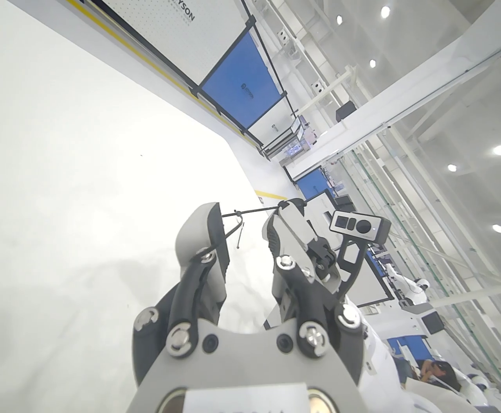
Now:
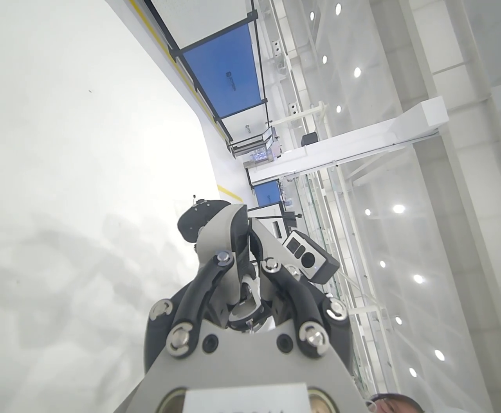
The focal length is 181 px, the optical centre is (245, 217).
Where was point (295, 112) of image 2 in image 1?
[320, 89]
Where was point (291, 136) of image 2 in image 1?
[322, 117]
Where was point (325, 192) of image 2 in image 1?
[382, 162]
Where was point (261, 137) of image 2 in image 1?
[290, 131]
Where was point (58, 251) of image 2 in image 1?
[141, 281]
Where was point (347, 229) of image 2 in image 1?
[423, 197]
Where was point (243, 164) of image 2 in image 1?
[279, 163]
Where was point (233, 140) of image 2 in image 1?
[263, 144]
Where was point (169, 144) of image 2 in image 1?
[204, 171]
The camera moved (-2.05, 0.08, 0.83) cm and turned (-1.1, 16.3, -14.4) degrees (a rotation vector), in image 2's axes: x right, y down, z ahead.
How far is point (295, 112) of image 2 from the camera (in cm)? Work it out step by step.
Match in image 1: (320, 89)
Lens distortion: small
With the camera's turn undone = (320, 89) rotated by (1.1, -16.3, 14.4) degrees = (292, 111)
Disparity in x = 292 - 295 = -3 px, too small to triangulate
Estimated depth ~ 400.7 cm
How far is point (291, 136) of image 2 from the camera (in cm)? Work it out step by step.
Match in image 1: (322, 117)
Lens distortion: small
With the camera's turn undone = (322, 117) rotated by (1.1, -16.3, 14.4) degrees = (288, 136)
Disparity in x = 288 - 291 = -3 px, too small to triangulate
Estimated depth ~ 423.8 cm
